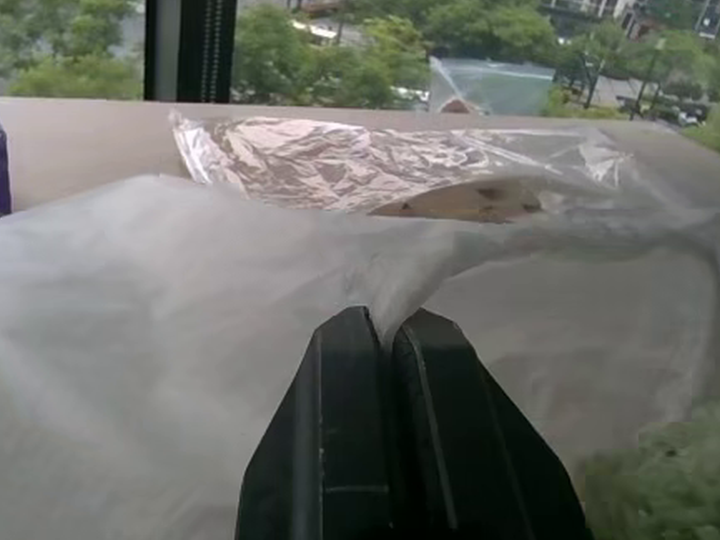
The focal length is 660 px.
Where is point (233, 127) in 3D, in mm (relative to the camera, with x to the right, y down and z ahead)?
(-95, -106, 488)

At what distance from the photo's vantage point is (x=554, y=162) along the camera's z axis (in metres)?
0.505

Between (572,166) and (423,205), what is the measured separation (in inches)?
6.60

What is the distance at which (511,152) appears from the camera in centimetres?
51.0

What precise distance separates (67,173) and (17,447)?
292 millimetres

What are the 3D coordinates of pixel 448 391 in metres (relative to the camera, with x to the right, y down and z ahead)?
(0.009, 0.013, 0.071)

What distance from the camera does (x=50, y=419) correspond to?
5.72 inches

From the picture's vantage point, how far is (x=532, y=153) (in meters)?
0.513

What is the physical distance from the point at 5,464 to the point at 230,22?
0.718 meters

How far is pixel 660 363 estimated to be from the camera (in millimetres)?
135

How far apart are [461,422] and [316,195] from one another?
33.7cm

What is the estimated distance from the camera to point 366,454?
0.205 feet

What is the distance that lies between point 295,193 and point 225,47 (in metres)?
0.458

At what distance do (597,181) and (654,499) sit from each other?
1.406ft

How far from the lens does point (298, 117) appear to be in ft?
1.775

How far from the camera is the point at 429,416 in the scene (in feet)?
0.220

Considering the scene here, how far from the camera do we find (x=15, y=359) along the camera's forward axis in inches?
6.30

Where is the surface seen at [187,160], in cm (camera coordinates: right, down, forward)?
(-11.8, -7.4, 44.2)
